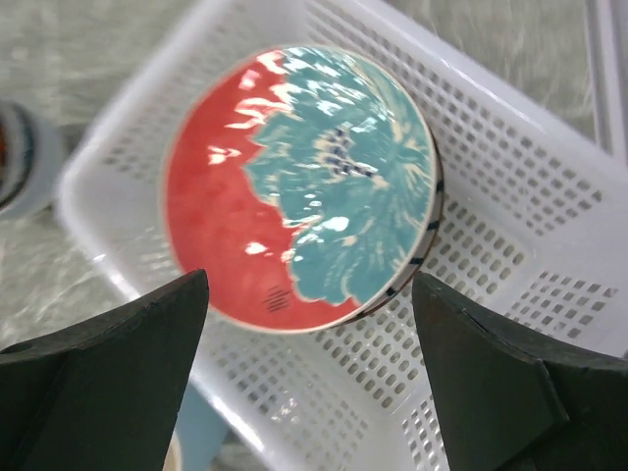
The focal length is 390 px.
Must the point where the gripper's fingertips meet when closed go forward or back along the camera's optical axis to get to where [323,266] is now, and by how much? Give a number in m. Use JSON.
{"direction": "forward", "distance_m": 0.127}

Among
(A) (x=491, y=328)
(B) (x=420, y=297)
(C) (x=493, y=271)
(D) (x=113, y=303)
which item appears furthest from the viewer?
(D) (x=113, y=303)

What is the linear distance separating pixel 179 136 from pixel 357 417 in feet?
0.88

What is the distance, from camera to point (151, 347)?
10.1 cm

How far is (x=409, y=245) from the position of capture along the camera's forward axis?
247 millimetres

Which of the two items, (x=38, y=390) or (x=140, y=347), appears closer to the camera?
(x=38, y=390)

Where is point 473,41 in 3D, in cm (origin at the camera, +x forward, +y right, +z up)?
(34.4, 13.7, 17.3)

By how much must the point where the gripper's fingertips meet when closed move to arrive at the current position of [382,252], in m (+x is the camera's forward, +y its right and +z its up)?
(0.110, 0.046, 0.006)

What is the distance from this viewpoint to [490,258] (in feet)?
1.02

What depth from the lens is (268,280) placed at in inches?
11.28

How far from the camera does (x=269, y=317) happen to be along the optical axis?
0.27 metres

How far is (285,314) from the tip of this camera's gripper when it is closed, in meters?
0.13

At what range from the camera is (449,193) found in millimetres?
326

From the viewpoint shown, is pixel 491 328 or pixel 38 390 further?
pixel 491 328

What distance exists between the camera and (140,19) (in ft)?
1.39

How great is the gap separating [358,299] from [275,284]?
0.07 metres

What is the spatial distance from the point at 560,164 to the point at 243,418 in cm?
24.7

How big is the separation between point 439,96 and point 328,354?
0.22 metres

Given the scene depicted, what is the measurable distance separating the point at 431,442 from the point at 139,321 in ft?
0.75

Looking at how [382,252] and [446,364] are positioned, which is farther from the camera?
[382,252]

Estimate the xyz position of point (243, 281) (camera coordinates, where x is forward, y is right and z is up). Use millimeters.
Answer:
(290, -58, -36)

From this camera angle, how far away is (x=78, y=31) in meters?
0.44

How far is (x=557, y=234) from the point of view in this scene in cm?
27.6

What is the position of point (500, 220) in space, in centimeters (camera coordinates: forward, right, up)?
(31.0, 14.5, 1.1)

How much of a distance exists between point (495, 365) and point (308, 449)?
0.20 m

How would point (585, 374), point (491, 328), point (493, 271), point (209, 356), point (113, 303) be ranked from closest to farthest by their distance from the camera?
point (585, 374) → point (491, 328) → point (209, 356) → point (493, 271) → point (113, 303)

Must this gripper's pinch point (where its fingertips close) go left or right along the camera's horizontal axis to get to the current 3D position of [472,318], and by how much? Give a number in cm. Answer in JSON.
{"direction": "right", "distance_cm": 4.3}
